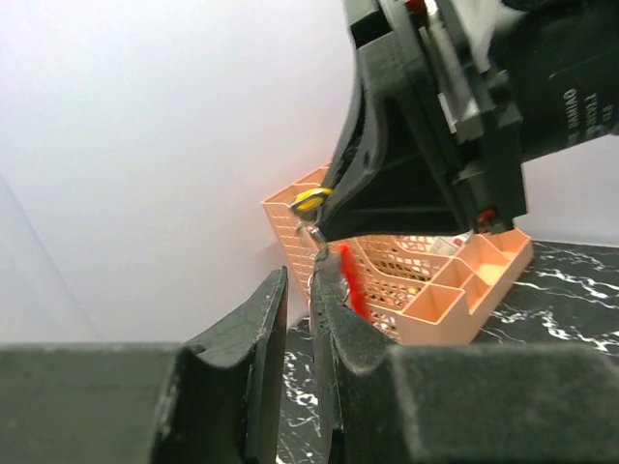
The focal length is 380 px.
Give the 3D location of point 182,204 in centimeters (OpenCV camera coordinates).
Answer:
(-21.7, -5.5, 68.5)

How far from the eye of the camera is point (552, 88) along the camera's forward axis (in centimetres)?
10.9

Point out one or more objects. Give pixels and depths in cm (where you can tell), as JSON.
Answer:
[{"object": "red key", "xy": [350, 282]}, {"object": "yellow key", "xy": [309, 200], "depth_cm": 18.9}]

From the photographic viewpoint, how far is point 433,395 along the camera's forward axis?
31mm

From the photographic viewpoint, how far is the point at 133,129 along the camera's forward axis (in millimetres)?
627

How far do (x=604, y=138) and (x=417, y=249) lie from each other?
0.37 meters

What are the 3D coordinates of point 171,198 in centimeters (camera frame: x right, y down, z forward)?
(-23.2, -6.4, 67.3)

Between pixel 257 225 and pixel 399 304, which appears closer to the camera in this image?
pixel 399 304

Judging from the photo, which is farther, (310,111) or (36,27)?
(310,111)

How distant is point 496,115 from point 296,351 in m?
0.68

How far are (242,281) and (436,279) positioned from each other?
0.37 meters

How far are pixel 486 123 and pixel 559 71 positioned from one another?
34 mm

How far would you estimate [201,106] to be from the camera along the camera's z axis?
0.69m

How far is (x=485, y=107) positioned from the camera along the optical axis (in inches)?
3.71

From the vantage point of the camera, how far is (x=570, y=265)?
65.7cm

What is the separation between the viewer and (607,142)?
627mm

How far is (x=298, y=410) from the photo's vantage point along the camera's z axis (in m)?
0.59

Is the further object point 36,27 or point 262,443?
point 36,27
